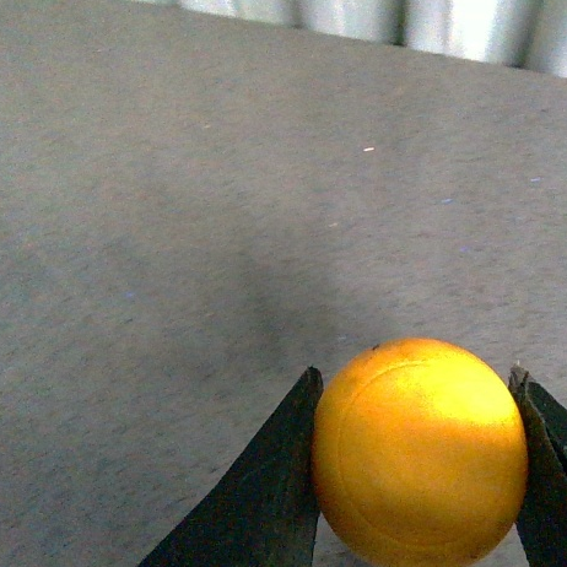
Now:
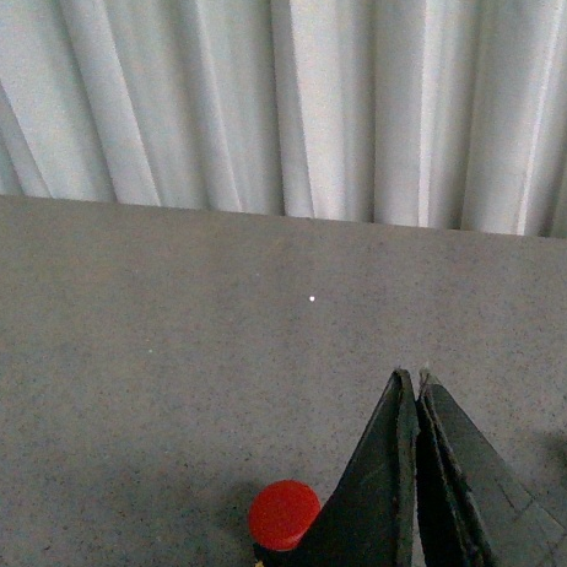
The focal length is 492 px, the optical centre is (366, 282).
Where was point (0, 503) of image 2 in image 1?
[42, 502]
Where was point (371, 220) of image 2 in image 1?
[524, 63]
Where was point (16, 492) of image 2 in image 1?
[60, 488]
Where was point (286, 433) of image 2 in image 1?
hidden
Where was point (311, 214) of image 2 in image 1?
[442, 47]
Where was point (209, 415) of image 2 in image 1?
hidden
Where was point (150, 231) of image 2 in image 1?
[222, 59]
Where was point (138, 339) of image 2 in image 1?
[208, 245]
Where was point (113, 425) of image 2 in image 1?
[179, 392]
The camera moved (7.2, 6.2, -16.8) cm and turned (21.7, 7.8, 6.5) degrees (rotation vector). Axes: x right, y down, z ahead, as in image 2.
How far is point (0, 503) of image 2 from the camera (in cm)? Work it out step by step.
Same point in image 1: (42, 502)
Lens distortion: small
Without the rotation = (42, 502) rotated by (-21.7, -7.8, -6.5) degrees = (-156, 913)
Parallax in y = 913 - 503 = 410 px
Pixels from centre = 913 - 282 = 631 px
Depth = (focal length × move down - pixels from centre × move ahead) / parallax = (492 × 6.2 - 631 × (-16.8)) / 410 = (3050.4 - (-10600.8)) / 410 = 13651.2 / 410 = 33.3 cm
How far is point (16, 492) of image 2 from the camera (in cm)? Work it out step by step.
Same point in image 1: (60, 488)
Lens distortion: small
Without the rotation = (60, 488) rotated by (-21.7, -7.8, -6.5) degrees = (-121, 877)
Parallax in y = 877 - 492 = 385 px
Pixels from centre = 877 - 282 = 595 px
Depth = (focal length × move down - pixels from centre × move ahead) / parallax = (492 × 6.2 - 595 × (-16.8)) / 385 = (3050.4 - (-9996)) / 385 = 13046.4 / 385 = 33.9 cm
